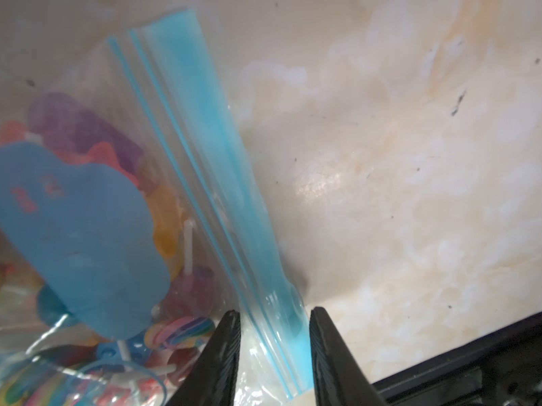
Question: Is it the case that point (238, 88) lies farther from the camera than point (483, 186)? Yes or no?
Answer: no

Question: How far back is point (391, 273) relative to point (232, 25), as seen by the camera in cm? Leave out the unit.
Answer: 4.2

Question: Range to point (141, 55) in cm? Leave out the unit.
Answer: 6.4

